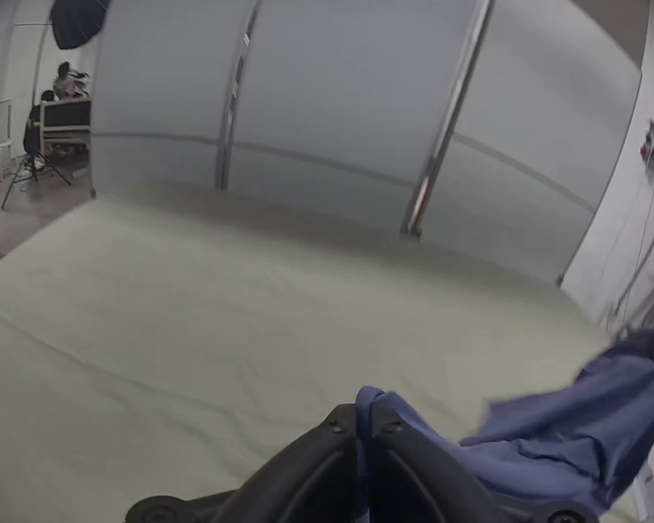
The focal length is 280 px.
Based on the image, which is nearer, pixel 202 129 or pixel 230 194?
pixel 230 194

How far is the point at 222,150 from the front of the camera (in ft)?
4.308

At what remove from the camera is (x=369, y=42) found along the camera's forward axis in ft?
3.404

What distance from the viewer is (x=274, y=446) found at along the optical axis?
316 millimetres

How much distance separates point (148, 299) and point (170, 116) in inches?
47.45

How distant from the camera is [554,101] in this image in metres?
1.021

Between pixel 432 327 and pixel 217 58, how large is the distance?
1.451 m

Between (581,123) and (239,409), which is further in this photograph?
(581,123)

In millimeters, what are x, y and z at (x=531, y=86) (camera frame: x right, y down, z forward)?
(982, -922, 1012)

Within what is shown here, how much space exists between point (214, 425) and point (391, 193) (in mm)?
1283

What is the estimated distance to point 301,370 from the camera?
0.434 meters

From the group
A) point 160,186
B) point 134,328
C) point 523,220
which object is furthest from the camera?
point 523,220

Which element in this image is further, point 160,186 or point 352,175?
point 352,175

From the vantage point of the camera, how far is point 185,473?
254 mm

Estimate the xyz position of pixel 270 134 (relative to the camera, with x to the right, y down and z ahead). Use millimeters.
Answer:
(-282, -608, 1275)

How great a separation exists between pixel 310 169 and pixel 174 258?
90.3 centimetres

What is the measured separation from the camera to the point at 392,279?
29.04 inches

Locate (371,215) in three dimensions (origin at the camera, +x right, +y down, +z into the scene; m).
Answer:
(0.224, -0.236, 1.441)

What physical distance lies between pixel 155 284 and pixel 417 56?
1.339 m

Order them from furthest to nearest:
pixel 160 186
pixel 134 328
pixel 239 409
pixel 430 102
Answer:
pixel 430 102 → pixel 160 186 → pixel 134 328 → pixel 239 409

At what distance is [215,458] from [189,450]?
0.035m

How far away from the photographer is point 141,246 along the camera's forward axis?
60.8 cm

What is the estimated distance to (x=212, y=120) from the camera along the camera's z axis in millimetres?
1239
